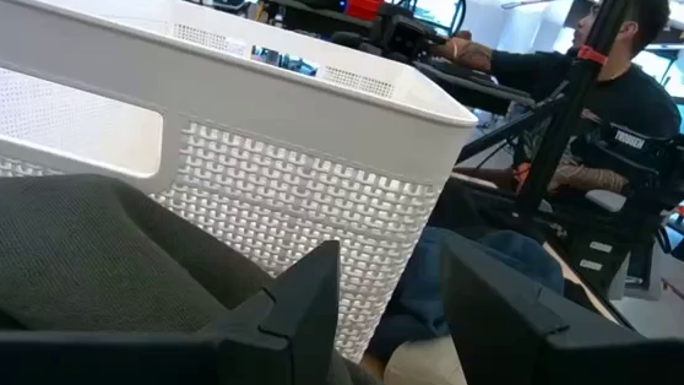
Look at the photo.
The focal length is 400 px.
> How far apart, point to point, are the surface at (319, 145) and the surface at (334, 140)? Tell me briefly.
Approximately 0.005 m.
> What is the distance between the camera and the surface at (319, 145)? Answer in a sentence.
I'd say 0.137 m.
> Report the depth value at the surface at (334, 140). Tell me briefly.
Approximately 0.136 m.
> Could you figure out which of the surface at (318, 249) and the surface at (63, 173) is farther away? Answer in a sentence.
I'd go with the surface at (63, 173).
